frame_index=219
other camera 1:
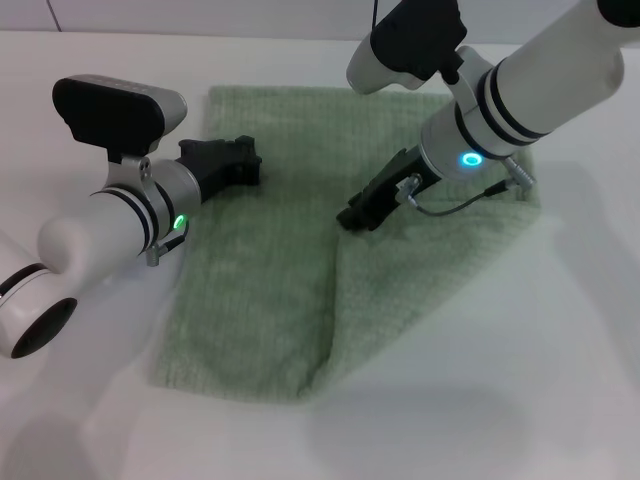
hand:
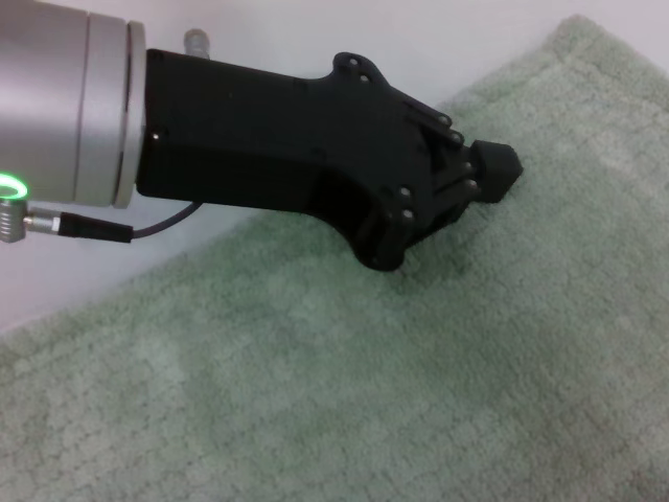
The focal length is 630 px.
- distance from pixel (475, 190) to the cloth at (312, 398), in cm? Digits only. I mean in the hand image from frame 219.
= 9.8
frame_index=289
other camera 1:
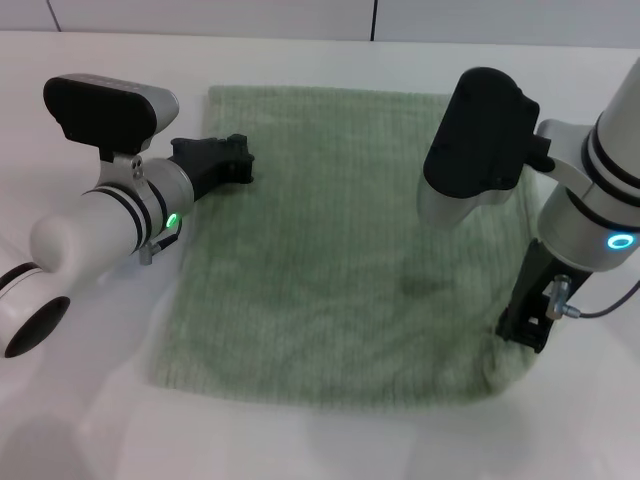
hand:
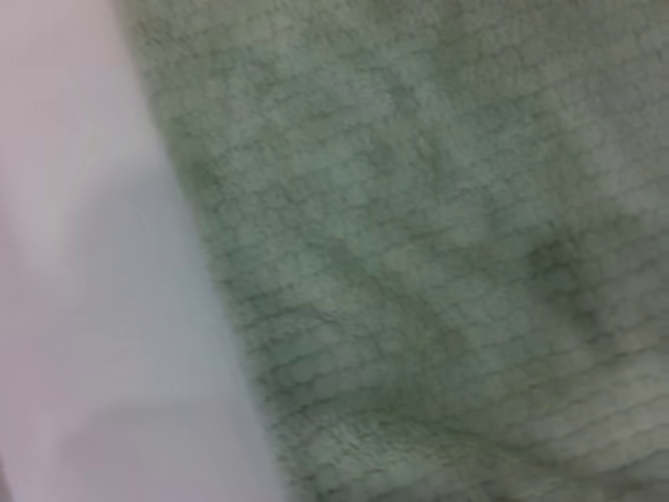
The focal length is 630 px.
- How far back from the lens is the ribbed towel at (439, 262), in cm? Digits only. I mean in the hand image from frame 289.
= 22.3
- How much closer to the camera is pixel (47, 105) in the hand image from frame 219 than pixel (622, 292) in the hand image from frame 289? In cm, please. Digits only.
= 4.8
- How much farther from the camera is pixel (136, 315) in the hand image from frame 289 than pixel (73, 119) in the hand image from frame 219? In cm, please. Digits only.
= 4.7
